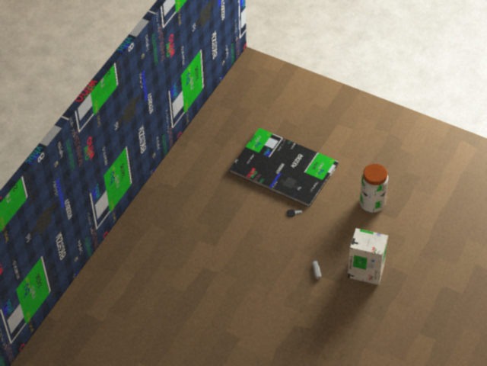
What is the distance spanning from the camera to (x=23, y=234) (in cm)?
288.7

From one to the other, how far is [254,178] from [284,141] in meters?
0.150

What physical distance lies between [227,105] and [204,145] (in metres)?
0.154

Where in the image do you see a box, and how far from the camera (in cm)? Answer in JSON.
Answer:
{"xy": [367, 256], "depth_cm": 310.5}

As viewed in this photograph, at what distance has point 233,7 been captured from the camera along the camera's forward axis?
350.6 cm

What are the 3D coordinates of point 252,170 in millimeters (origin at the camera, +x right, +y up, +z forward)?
(23, 33, 3396)

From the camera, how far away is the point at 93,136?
301.8 cm

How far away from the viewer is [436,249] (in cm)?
324.6

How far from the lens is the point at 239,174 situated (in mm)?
3395

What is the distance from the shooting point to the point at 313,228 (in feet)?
10.806

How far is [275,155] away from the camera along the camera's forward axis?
11.241 ft

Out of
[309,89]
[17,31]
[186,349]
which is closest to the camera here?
[186,349]

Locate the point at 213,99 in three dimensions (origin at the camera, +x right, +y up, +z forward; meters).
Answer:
(-0.083, 0.230, 3.570)

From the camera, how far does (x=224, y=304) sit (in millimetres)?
3157

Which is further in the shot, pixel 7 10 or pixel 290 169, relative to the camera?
pixel 7 10

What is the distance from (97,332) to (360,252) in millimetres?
663

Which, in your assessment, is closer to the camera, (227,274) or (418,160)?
(227,274)

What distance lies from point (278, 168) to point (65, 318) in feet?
2.268
